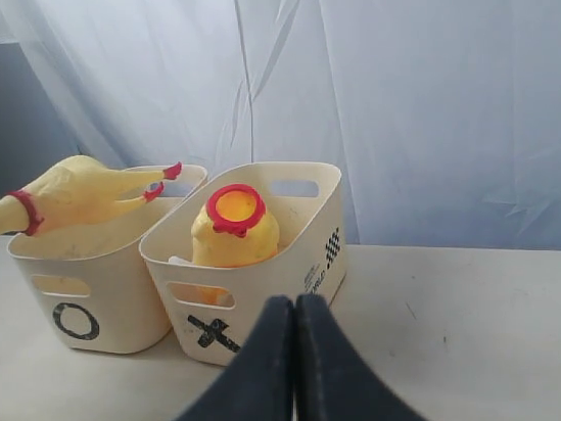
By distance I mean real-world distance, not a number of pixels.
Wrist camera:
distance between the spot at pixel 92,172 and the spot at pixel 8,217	3.7 inches
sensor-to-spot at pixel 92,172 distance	21.8 inches
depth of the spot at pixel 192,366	22.4 inches
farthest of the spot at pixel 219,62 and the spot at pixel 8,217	The spot at pixel 219,62
